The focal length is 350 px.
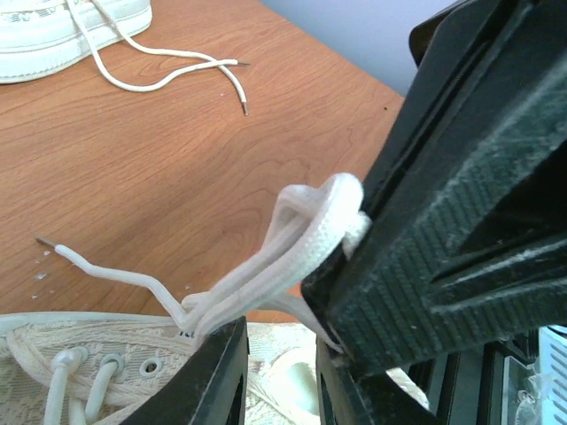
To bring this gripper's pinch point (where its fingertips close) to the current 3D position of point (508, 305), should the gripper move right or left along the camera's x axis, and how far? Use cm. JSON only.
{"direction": "right", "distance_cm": 3.7}

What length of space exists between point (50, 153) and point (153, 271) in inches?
4.75

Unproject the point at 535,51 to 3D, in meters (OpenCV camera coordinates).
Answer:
(0.038, -0.024, 0.051)

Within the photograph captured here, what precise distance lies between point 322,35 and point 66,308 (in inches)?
23.68

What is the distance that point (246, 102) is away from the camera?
37.5cm

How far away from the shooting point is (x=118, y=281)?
210 millimetres

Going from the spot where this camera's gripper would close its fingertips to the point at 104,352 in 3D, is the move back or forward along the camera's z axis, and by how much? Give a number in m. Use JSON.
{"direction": "forward", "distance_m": 0.046}

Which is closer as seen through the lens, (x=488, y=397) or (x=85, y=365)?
(x=85, y=365)

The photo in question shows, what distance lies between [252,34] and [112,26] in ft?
0.666

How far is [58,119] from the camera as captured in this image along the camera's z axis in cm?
27.0

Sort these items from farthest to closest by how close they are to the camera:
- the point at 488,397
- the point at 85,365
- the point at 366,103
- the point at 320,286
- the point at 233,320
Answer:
the point at 366,103
the point at 488,397
the point at 85,365
the point at 233,320
the point at 320,286

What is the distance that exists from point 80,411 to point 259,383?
0.065 m

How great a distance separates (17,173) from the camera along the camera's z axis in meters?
0.230

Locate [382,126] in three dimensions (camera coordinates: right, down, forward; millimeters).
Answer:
(133, -115, 452)

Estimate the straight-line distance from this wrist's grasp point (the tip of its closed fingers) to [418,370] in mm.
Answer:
199

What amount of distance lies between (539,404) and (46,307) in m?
0.345

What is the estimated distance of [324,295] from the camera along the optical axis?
0.061 metres

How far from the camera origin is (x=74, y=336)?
0.472 feet

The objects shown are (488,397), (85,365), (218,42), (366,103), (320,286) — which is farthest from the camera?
(366,103)

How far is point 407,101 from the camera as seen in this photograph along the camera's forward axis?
7.2 cm

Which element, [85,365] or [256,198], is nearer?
[85,365]

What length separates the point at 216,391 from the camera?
0.208 ft

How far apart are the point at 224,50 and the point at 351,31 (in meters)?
0.275

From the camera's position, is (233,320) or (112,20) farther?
(112,20)

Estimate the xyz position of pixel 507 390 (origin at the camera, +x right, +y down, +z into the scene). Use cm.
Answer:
(17.1, 13.3, 25.9)

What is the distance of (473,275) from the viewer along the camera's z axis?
62 millimetres

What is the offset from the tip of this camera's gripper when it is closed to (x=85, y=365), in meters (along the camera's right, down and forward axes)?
(-0.078, 0.026, 0.041)
